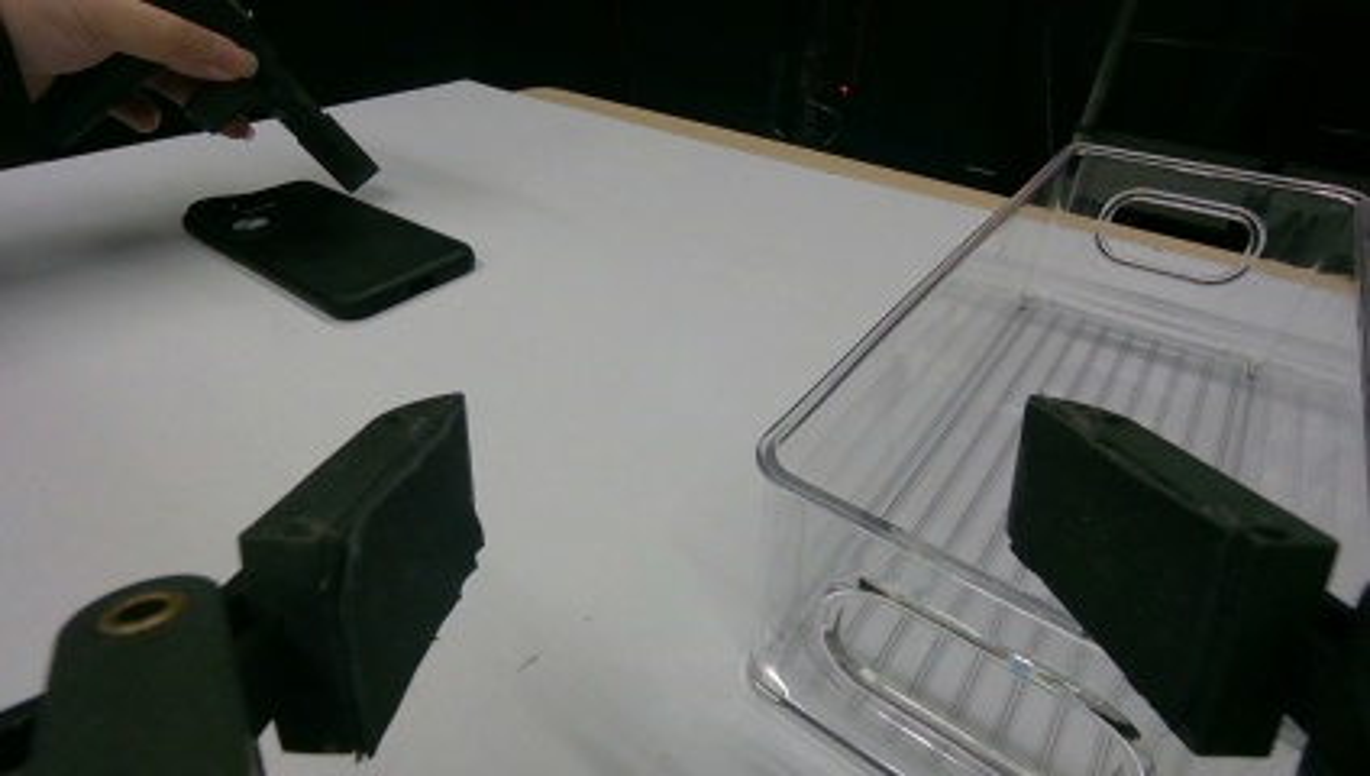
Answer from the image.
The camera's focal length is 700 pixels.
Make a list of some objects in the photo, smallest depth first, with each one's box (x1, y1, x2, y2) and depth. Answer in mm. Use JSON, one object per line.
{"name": "clear plastic bin", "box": [746, 146, 1370, 776], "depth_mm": 291}
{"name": "black phone case", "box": [184, 181, 475, 320], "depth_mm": 339}

